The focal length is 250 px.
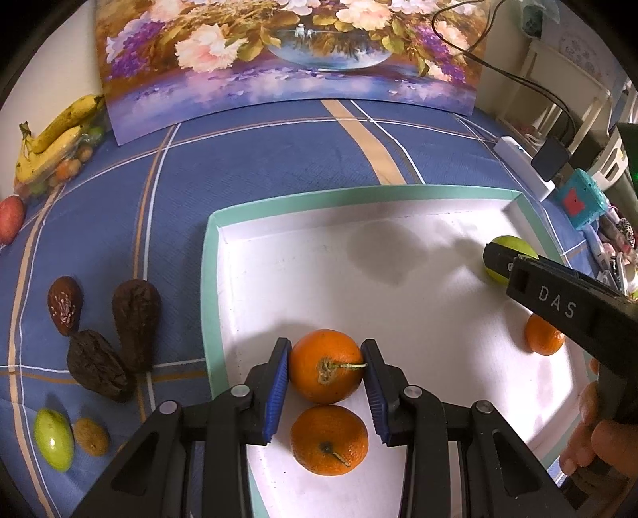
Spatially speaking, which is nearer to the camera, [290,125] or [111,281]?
[111,281]

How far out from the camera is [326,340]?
4.06 inches

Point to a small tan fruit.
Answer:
(92, 436)

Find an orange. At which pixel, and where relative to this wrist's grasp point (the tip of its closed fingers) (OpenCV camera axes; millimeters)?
(326,365), offset (2, 0, -35)

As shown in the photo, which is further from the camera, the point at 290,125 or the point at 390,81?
the point at 390,81

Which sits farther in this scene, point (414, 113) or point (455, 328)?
point (414, 113)

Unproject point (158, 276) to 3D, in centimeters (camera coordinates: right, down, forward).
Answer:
(-11.2, -0.3, 13.9)

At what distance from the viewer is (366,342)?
10.8cm

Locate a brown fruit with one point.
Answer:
(64,305)

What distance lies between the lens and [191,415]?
0.064 meters

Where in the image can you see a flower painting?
(287, 60)

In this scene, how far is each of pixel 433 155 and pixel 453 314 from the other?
179 mm

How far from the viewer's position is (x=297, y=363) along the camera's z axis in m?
0.099

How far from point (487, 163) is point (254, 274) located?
1.052 feet

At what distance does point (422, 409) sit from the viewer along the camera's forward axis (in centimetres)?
6.3

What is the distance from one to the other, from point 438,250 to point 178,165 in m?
0.241

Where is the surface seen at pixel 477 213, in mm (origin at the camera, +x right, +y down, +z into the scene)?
(148, -64, 194)

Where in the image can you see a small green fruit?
[54, 438]

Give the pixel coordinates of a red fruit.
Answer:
(10,219)

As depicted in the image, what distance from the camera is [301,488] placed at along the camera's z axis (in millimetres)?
95

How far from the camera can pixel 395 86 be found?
0.875 ft

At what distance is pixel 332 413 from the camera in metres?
0.096

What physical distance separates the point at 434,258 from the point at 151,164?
277 mm
